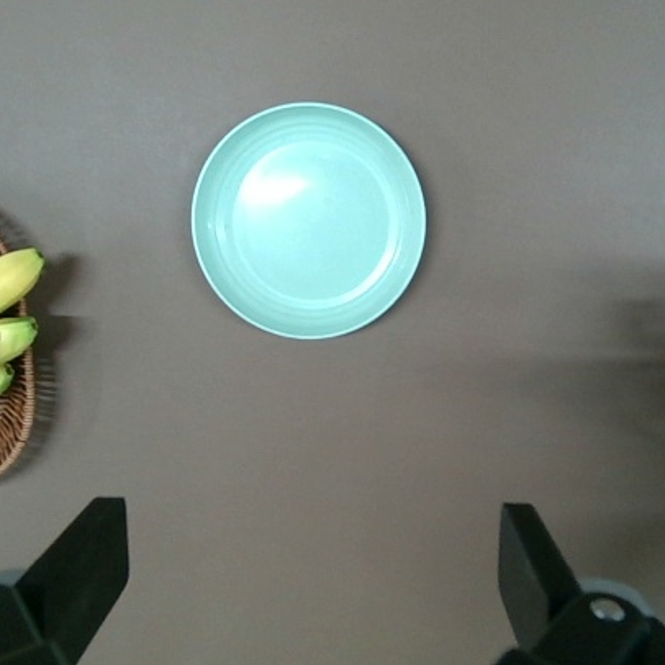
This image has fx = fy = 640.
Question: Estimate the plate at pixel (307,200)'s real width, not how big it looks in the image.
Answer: 0.196 m

